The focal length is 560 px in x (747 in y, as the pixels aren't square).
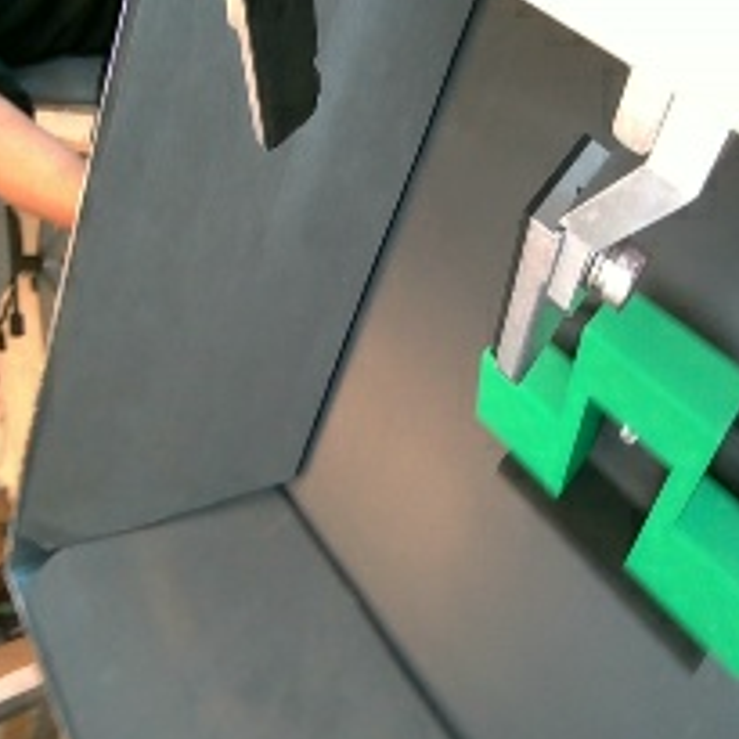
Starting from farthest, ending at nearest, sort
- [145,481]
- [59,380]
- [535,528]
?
1. [145,481]
2. [59,380]
3. [535,528]

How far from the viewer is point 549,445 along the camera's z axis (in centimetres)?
30.2

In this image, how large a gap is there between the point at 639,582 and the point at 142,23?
39.1 cm

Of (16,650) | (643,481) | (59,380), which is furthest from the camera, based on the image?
(16,650)

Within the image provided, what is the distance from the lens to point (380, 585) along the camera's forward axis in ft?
1.408

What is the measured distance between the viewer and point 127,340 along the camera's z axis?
0.428 m

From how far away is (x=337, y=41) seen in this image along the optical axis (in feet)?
1.207

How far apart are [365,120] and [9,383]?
233.4 centimetres

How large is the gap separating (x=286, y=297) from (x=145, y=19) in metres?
0.170

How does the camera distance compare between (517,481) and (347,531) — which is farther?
(347,531)

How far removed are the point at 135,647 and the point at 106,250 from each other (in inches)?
9.04

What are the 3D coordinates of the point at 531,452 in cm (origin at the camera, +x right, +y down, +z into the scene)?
(9.1, 3.5, 31.8)

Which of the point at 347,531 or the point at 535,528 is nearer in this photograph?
the point at 535,528

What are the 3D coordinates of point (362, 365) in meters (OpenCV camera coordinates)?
(-0.006, -0.002, 0.435)

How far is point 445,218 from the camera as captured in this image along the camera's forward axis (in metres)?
0.389

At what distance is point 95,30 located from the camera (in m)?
0.793

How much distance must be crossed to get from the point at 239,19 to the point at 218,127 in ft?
0.868

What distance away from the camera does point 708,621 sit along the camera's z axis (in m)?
0.267

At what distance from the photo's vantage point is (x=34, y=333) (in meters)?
2.058

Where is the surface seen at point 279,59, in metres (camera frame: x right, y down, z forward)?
(-0.024, -0.062, 0.147)

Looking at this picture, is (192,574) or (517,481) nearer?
(517,481)

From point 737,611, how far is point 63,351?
0.445 meters

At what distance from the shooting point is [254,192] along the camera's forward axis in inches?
15.67
